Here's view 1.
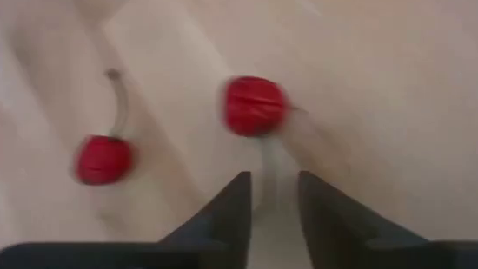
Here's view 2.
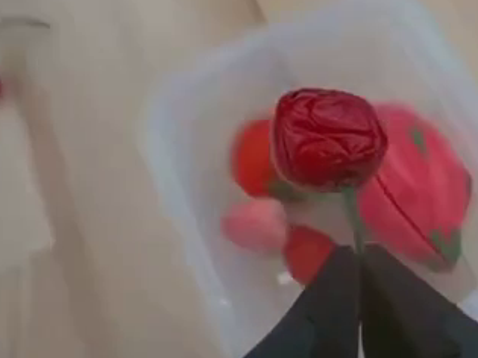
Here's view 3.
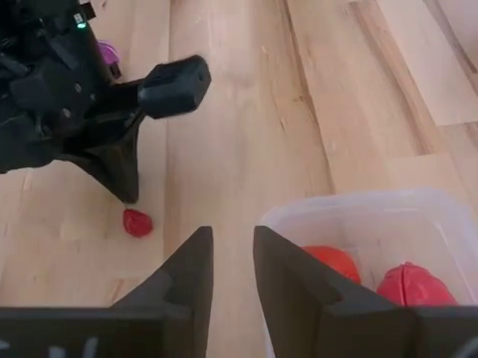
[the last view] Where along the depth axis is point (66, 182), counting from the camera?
Roughly 0.29 m from the viewpoint.

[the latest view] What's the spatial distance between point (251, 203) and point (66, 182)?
The distance is about 0.17 m.

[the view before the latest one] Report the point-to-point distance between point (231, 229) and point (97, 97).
Somewhere around 0.11 m.

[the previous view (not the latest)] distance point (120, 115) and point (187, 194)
Straight line: 0.06 m.

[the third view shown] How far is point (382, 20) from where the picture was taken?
About 0.35 m.

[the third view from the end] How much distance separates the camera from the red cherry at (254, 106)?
Roughly 0.10 m.

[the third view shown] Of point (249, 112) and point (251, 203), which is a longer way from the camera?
Point (249, 112) lies farther out.

